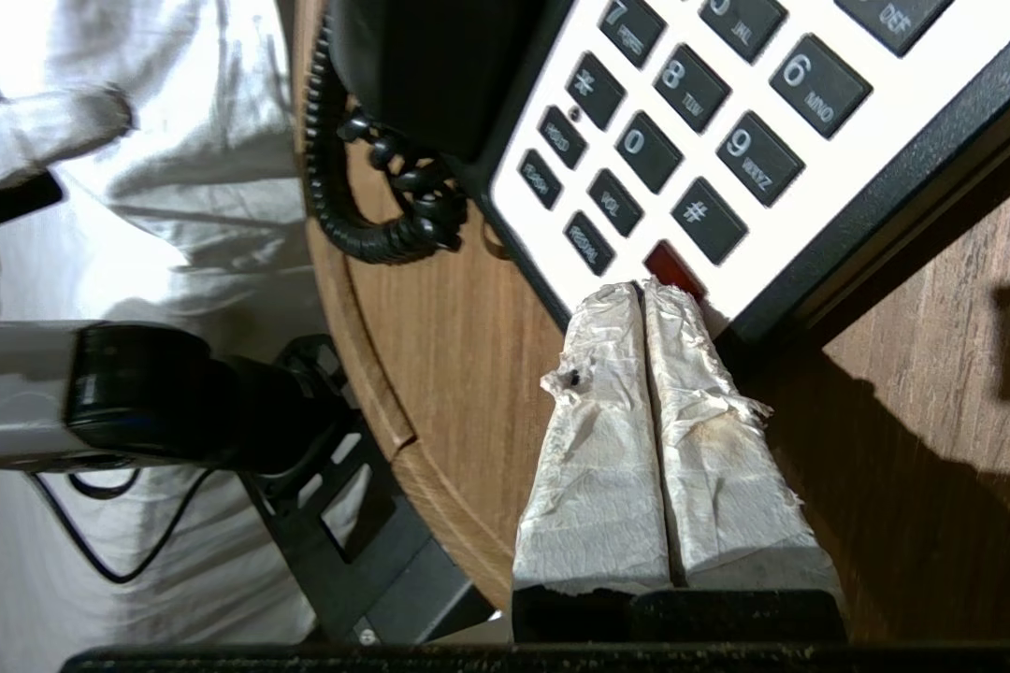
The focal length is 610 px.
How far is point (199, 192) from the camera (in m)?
0.429
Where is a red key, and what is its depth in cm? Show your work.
Position in the image: (673, 266)
Opposite edges: (651, 250), (702, 300)
Apparent span = √((702 − 651)² + (300 − 250)²) = 71 px
Real span ≈ 1.5 cm
Distance = focal length × real span / apparent span = 610 × 1.5 / 71 = 12.9 cm
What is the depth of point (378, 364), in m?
0.252
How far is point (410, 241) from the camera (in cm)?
21.4
